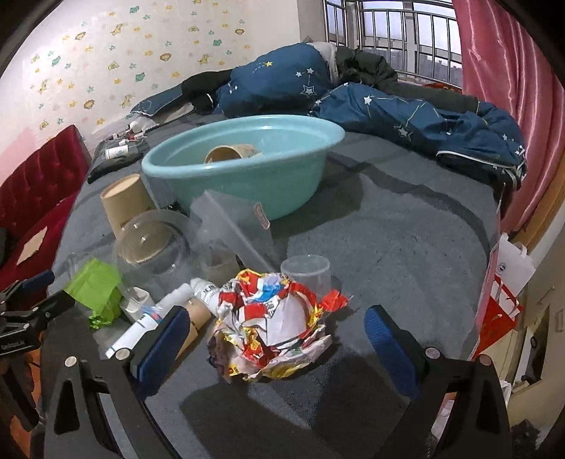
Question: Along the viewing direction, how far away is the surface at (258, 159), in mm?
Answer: 165

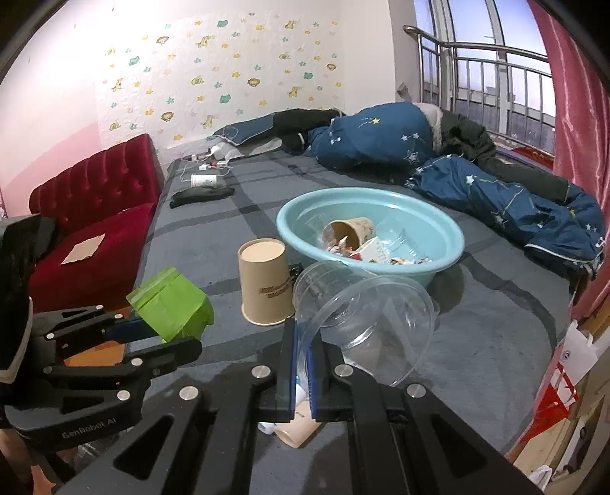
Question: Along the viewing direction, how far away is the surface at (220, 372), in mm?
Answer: 223

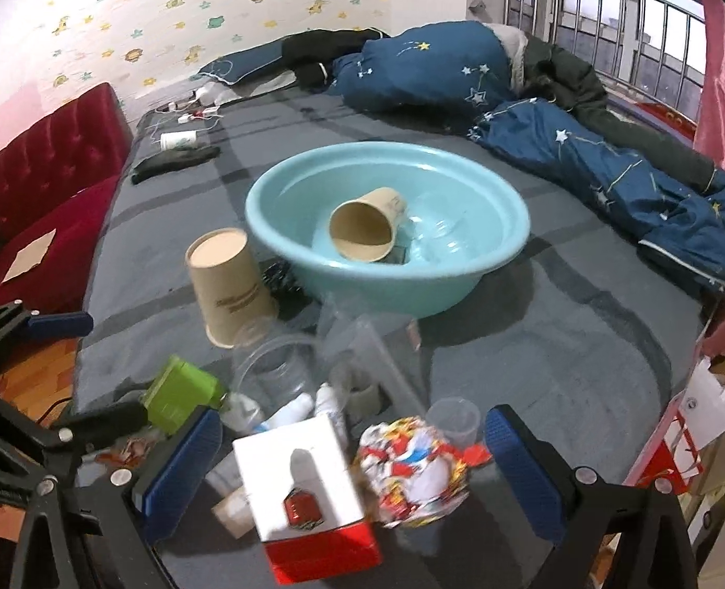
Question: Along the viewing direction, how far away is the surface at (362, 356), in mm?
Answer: 188

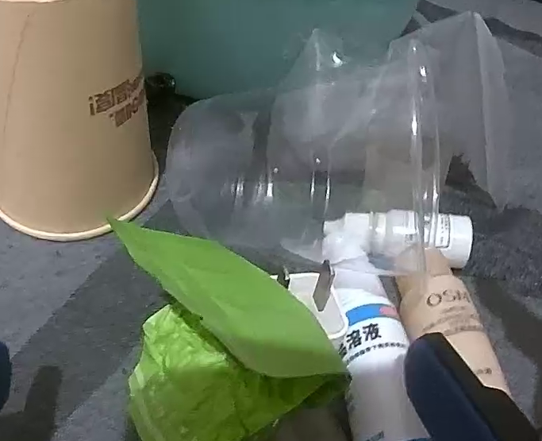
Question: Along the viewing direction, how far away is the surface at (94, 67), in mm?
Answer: 135

